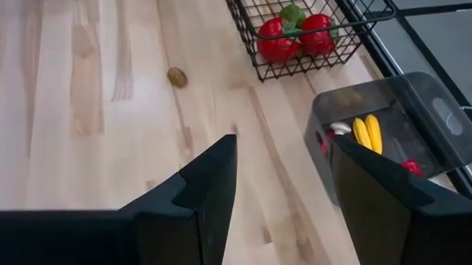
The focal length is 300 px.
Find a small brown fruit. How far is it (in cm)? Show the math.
Pixel: (176, 75)
Opposite edges: (169, 69), (185, 86)
Apparent span = sqrt((185 - 169)^2 + (86 - 69)^2) = 23 px
Actual span: about 3.5 cm
Distance from the camera = focal length * actual span / apparent span = 300 * 3.5 / 23 = 45.7 cm
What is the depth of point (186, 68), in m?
0.471
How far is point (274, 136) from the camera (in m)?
0.426
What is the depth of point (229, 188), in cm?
8.9
